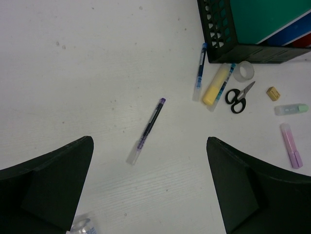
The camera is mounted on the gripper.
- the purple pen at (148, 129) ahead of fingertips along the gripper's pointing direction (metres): 0.13
